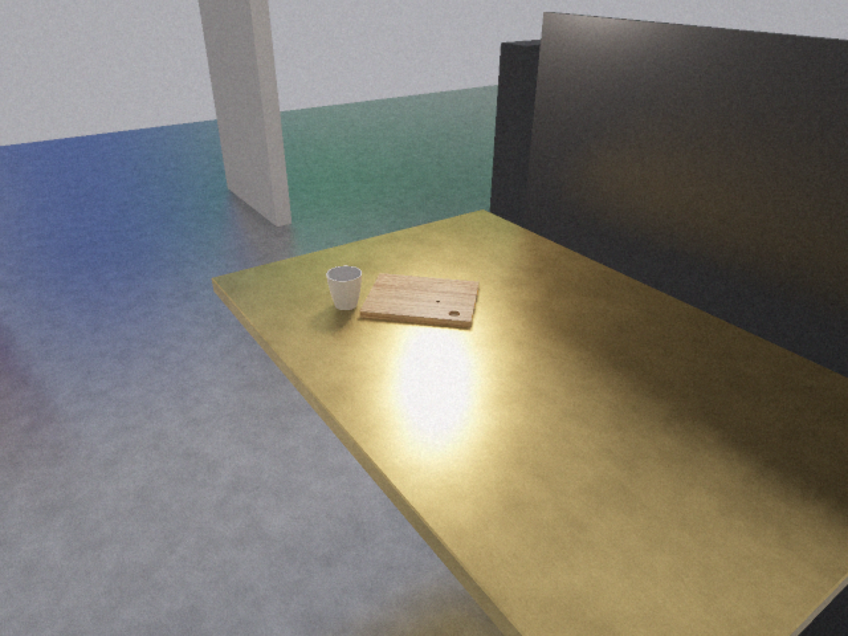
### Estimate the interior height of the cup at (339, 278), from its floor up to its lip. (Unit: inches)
2

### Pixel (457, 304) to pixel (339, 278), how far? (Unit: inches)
8

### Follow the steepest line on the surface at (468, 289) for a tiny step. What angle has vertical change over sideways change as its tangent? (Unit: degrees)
0

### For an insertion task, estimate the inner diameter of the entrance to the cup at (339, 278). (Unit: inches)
2

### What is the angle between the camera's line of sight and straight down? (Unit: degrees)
60

